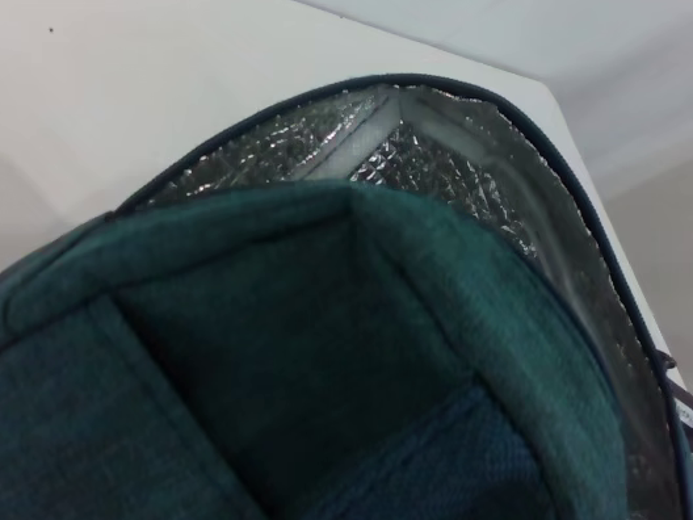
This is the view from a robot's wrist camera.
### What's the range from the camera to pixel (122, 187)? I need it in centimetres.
36

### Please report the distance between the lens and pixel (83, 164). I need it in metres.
0.35

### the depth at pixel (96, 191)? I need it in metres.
0.35

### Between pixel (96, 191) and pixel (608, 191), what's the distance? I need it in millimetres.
1411

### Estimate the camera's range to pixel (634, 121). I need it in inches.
46

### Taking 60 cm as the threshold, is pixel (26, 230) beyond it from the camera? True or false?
false

